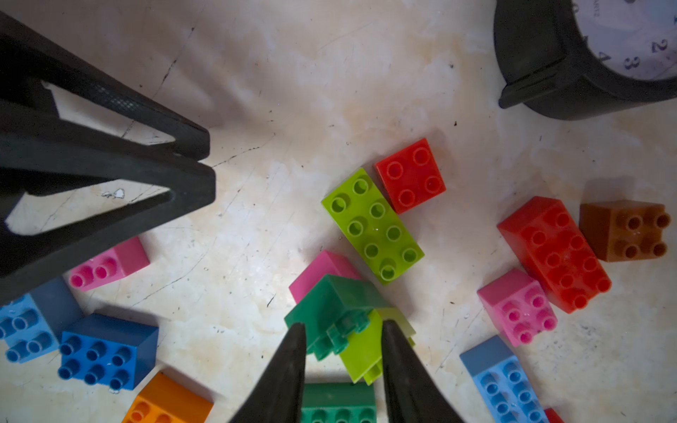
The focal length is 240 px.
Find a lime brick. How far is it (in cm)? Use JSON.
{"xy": [358, 207], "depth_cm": 14.0}
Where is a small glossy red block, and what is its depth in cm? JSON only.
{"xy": [410, 175], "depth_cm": 13.9}
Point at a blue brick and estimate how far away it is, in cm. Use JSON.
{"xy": [109, 347], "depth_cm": 15.4}
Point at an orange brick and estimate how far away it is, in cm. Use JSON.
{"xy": [165, 403], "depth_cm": 16.5}
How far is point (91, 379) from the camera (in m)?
0.155
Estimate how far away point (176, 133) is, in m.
0.117
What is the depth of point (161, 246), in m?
0.164
